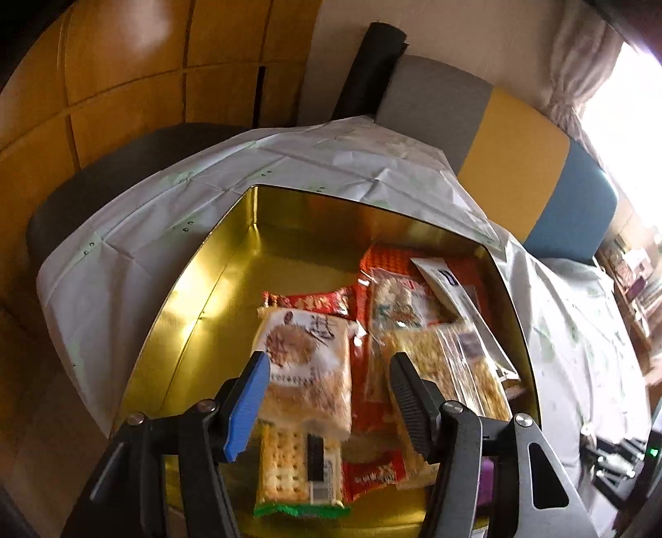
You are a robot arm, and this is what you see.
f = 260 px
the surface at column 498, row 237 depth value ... 357 millimetres
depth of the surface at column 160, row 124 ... 502 millimetres
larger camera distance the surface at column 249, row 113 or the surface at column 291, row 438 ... the surface at column 249, row 113
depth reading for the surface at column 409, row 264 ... 251 millimetres
